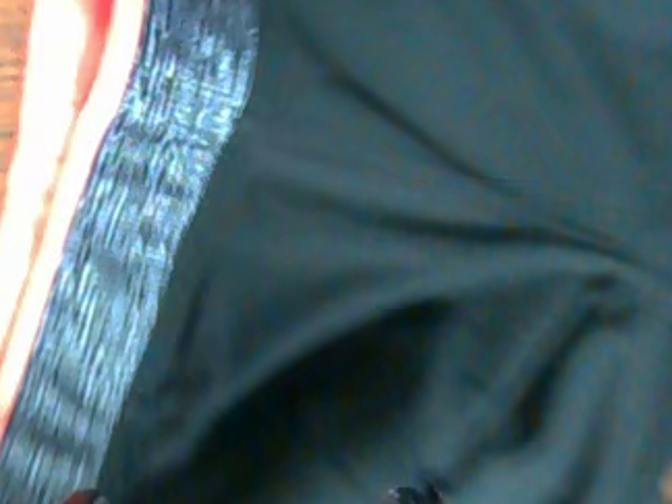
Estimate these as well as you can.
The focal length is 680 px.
(1) What is the direct line distance between the surface at (393,40) and the surface at (440,390)?
Solution: 0.132 metres
(2) the surface at (84,252) or the surface at (440,390) nearer to camera
Solution: the surface at (84,252)
(3) What's the distance from my viewpoint to the surface at (162,316)?
Solution: 0.237 metres
(4) How far away from the viewer does the surface at (106,227) sit?
Solution: 0.220 metres
(5) What's the camera depth reading for the surface at (241,77)?
Solution: 0.226 metres
(6) How far off is the surface at (353,388) from whoever took this picture?
Solution: 0.261 metres
(7) Determine whether the surface at (393,40) is positioned at a distance of less than 0.5 metres from the camera. Return a boolean.
Solution: true
